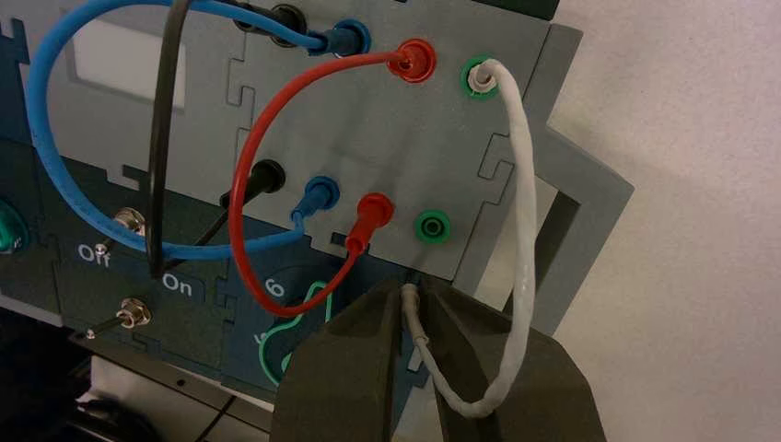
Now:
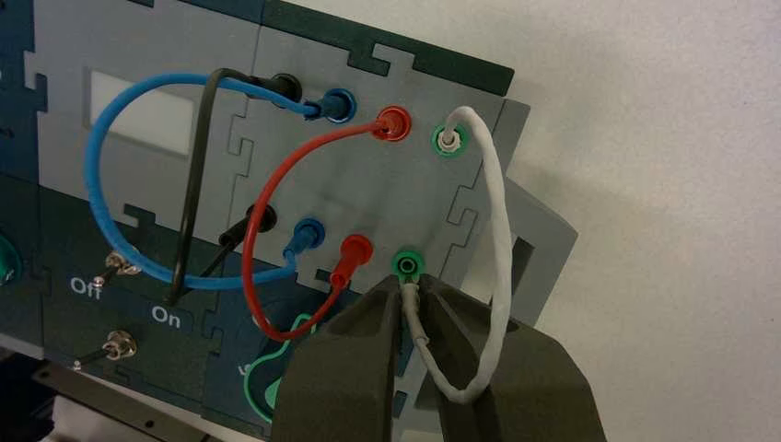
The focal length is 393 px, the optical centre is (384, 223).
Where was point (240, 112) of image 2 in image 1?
[238, 55]
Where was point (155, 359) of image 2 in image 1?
[170, 327]
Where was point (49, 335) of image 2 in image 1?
[64, 303]
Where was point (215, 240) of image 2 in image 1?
[217, 203]
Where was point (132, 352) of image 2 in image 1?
[146, 320]
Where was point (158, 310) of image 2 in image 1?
[169, 278]
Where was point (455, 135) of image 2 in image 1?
[491, 72]
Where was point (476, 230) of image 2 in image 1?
[512, 185]
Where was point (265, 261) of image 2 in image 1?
[275, 224]
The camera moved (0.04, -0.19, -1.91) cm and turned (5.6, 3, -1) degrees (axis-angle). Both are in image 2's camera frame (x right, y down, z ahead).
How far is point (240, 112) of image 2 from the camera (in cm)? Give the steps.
In image 1: (238, 55)
Lens distortion: small
Corrected for the turn = (238, 55) rotated by (-5.6, -3, 1) degrees = (223, 93)
Shift in y = 93 − 112 = -19 px
Pixels from centre = 93 − 223 = -130 px
Depth = (focal length × move down − pixels from centre × move ahead) / shift = (393 × (-0.19) − (-130) × (-1.91)) / (-19) = (-74.67 − 248.3) / (-19) = -322.97 / (-19) = 17.0 cm
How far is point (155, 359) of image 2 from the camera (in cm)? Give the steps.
In image 1: (170, 327)
Lens distortion: small
Corrected for the turn = (170, 327) rotated by (-5.6, -3, 1) degrees = (133, 369)
Shift in x = 133 − 155 = -22 px
Pixels from centre = 133 − 384 = -251 px
Depth = (focal length × move right − pixels from centre × move ahead) / shift = (393 × 0.04 − (-251) × (-1.91)) / (-22) = (15.72 − 479.41) / (-22) = -463.69 / (-22) = 21.1 cm
